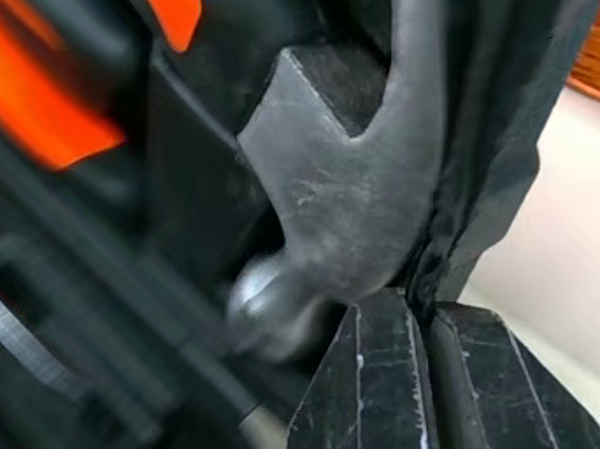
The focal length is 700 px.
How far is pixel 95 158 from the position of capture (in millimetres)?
175

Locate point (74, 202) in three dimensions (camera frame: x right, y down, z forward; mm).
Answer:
(-56, -5, 179)

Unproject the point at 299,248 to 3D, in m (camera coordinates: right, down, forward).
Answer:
(0.000, 0.004, 0.119)

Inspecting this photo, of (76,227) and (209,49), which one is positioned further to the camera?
(76,227)

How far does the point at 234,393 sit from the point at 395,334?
9.1 centimetres

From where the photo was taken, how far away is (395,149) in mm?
89

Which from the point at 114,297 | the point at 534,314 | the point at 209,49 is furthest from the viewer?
the point at 534,314

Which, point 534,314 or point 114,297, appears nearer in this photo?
point 114,297

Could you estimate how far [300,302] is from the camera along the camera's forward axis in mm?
129

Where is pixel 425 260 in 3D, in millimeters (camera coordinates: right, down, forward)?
(18, 5, 100)

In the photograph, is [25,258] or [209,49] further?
[25,258]

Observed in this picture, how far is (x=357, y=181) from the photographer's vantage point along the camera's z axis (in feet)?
0.317

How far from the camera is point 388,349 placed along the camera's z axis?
0.257 feet

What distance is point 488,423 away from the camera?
0.065 m

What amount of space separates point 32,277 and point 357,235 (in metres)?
0.111

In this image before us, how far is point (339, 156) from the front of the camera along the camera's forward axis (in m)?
0.097

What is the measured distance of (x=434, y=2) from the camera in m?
0.087

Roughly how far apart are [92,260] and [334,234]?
9.2 centimetres

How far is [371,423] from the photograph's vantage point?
0.066m

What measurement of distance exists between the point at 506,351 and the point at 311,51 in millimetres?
50

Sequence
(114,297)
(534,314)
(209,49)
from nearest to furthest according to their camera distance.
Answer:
(209,49) < (114,297) < (534,314)

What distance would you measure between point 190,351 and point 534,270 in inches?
4.60

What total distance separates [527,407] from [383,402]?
1.5cm
